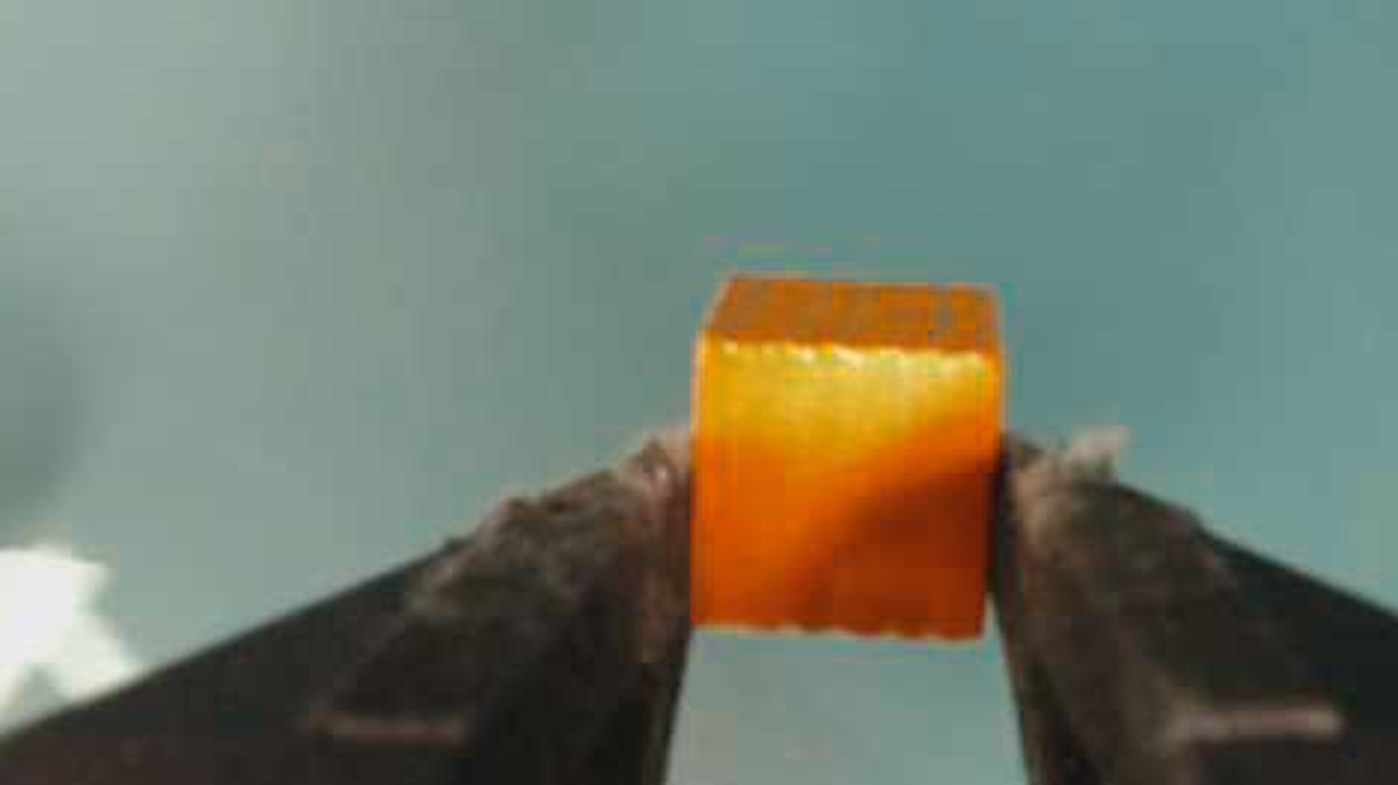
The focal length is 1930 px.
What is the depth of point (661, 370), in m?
0.319
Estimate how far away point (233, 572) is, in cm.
33.3
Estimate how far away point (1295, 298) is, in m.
0.295
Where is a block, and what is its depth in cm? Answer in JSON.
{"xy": [846, 456], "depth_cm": 14.4}
